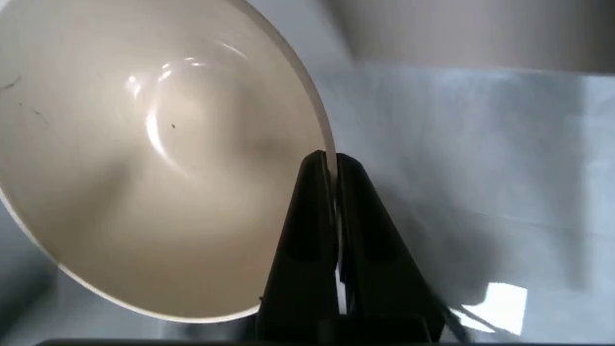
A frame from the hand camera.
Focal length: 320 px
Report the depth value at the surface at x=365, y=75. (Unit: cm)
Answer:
69.8 centimetres.
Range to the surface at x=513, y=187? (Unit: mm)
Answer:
623 millimetres.
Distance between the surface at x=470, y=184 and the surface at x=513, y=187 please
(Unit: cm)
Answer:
7.7 centimetres.
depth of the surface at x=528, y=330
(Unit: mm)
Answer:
622 millimetres.
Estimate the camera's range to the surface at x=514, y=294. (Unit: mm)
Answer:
627 millimetres.
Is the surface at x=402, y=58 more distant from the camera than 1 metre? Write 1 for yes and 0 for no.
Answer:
0
